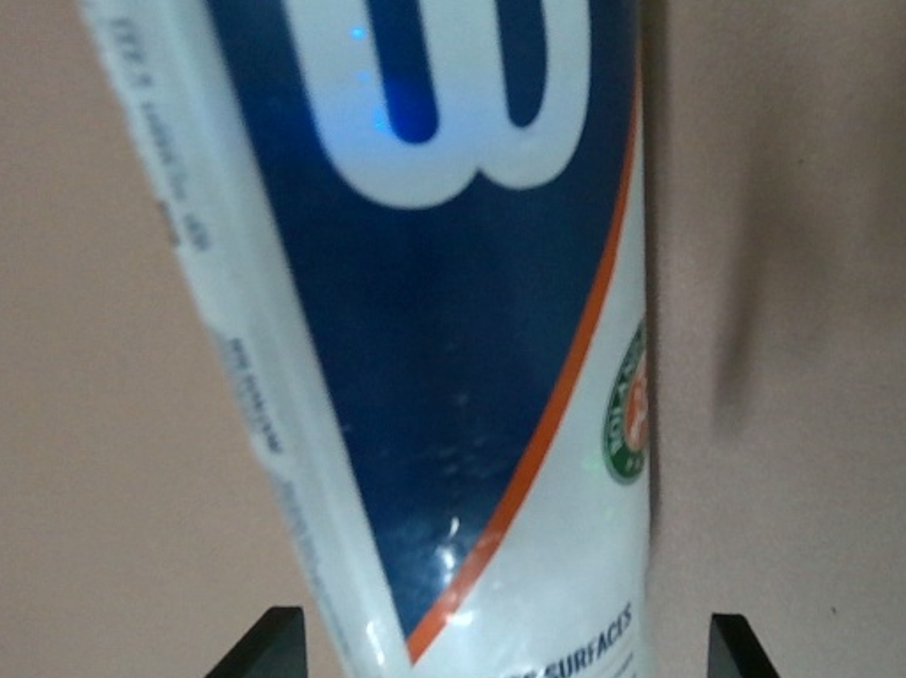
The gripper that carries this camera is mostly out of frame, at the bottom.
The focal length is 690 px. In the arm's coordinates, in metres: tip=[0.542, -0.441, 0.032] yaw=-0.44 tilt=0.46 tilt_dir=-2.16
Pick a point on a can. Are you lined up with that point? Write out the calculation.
Can: at (391, 152)
Where the gripper would land: (508, 652)
Gap right in the image ≈ -0.002 m
Gap up in the image ≈ 0.123 m
Image right, in the arm's axes = (cos(yaw), sin(yaw)) = (cos(-0.44), sin(-0.44)) = (0.905, -0.426)
Image up, in the arm's axes = (-sin(yaw), cos(yaw)) = (0.426, 0.905)
Move = gap right · image right + gap up · image up = -0.002 · (0.905, -0.426) + 0.123 · (0.426, 0.905) = (0.051, 0.112) m
Target = tip + move = (0.542, -0.441) + (0.051, 0.112) = (0.593, -0.329) m
Length of the move = √(0.051² + 0.112²) = 0.123 m
Lined up (within 0.02 m)? 0.123 ≥ 0.02, so no
